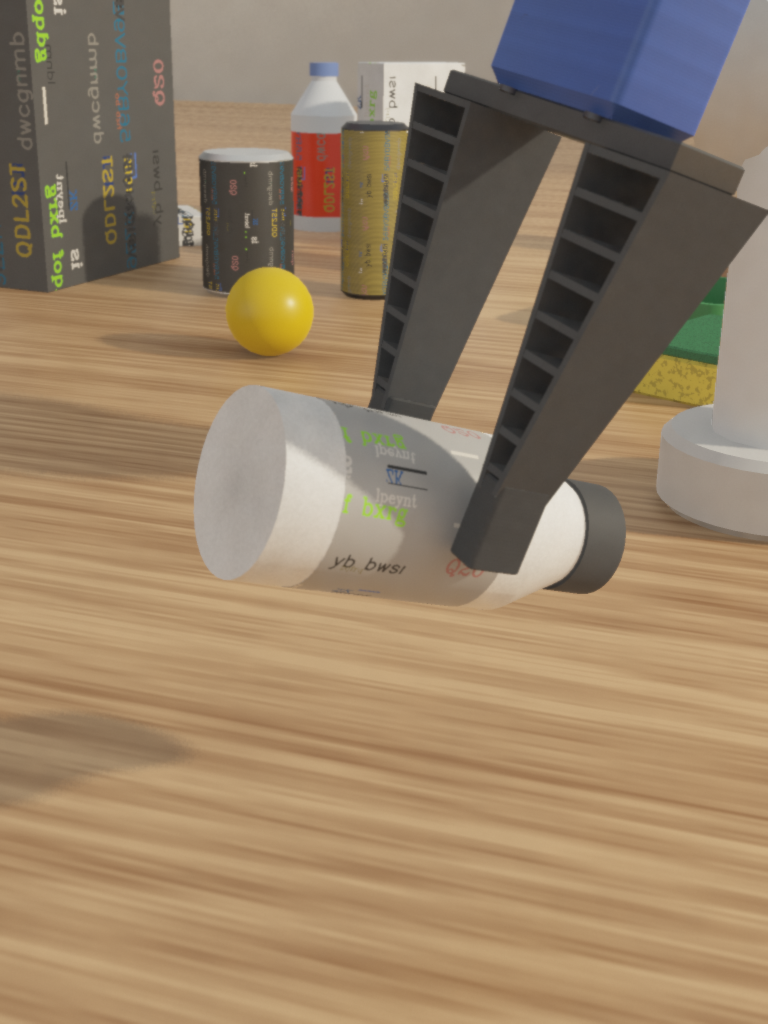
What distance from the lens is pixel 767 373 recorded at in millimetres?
538

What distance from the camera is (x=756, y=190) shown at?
523mm

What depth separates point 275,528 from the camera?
10.70 inches

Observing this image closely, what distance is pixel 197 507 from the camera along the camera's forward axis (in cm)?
30.4

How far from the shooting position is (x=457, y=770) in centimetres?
37.0

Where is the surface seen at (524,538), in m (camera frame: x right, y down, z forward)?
(0.032, 0.006, 0.292)

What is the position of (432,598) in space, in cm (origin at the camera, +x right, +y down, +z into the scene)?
(1.2, 2.1, 30.9)

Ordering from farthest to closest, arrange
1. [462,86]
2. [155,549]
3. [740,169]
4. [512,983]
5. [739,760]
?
[155,549]
[739,760]
[462,86]
[512,983]
[740,169]

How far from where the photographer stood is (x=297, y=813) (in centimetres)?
34.8

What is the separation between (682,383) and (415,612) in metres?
0.33

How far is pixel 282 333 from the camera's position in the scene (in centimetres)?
81.0

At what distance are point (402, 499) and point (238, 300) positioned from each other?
54.7 cm

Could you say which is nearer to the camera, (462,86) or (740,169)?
(740,169)

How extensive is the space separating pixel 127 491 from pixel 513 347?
365mm

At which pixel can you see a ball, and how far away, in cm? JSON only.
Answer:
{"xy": [269, 311], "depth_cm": 80.3}

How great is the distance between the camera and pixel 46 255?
101.5cm

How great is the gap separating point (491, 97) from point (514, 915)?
0.640 feet

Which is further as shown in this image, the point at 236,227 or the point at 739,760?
the point at 236,227
